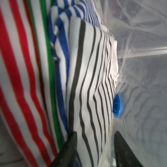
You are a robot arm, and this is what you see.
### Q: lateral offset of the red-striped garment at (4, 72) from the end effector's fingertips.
1.9 inches to the left

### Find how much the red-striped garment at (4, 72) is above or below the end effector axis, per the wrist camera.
2.8 inches up

